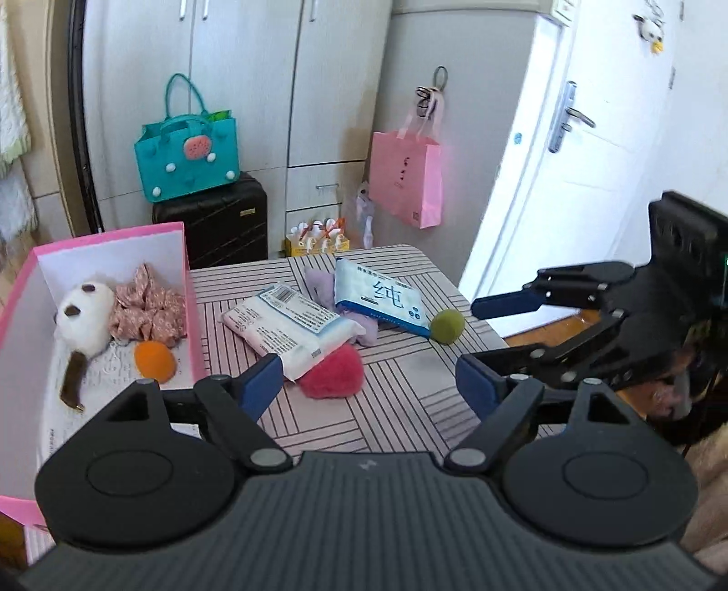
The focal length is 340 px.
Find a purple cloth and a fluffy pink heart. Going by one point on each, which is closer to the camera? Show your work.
Purple cloth: pixel (319, 282), depth ≈ 40.7 cm
Fluffy pink heart: pixel (333, 370), depth ≈ 30.8 cm
Comparison: 30.8 < 40.7
Closer: fluffy pink heart
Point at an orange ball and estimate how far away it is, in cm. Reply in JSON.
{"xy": [155, 361], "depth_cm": 27.3}
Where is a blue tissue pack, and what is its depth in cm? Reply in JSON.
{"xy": [382, 295], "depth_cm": 40.2}
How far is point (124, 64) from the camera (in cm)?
64.3
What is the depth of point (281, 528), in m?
0.039
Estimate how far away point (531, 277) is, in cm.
115.5
